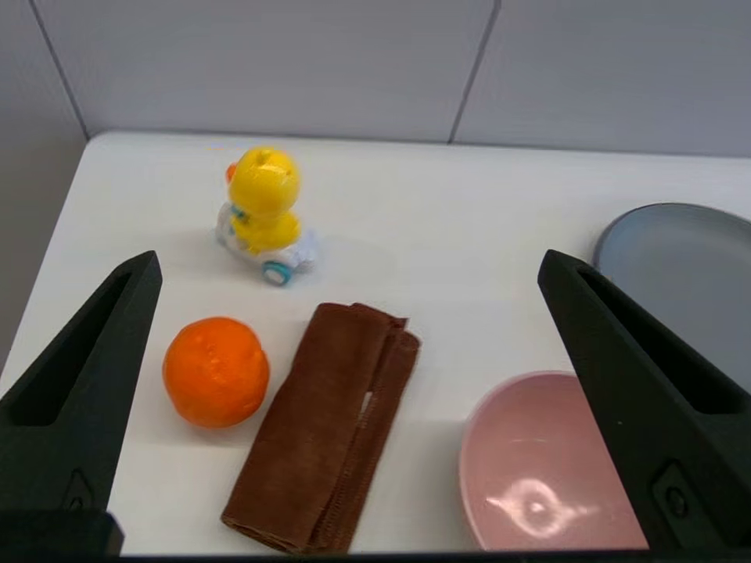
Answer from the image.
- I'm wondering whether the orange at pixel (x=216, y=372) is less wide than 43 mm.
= no
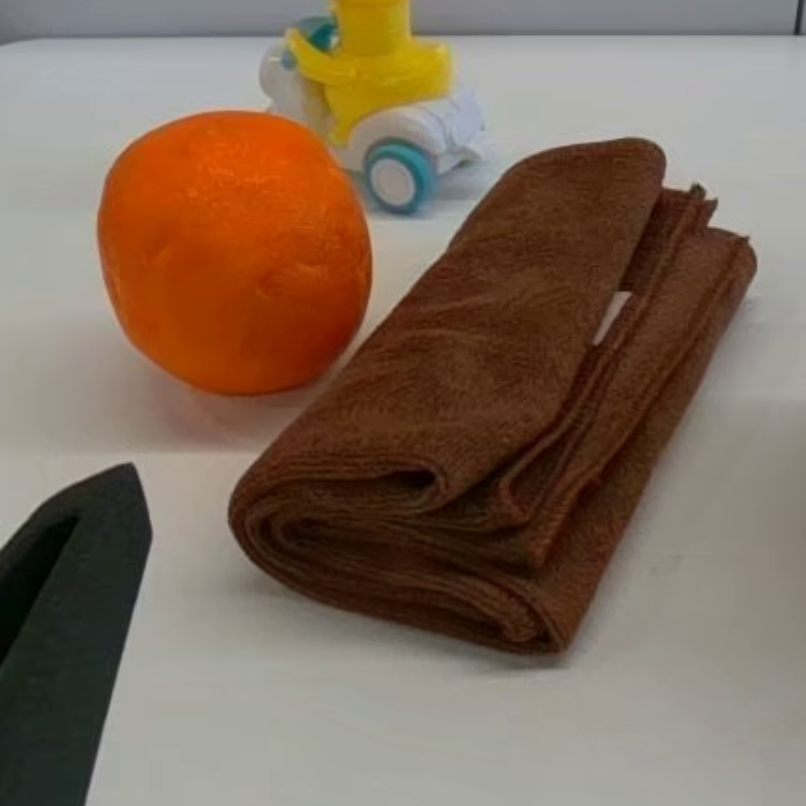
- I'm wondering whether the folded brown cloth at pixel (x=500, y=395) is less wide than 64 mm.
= no
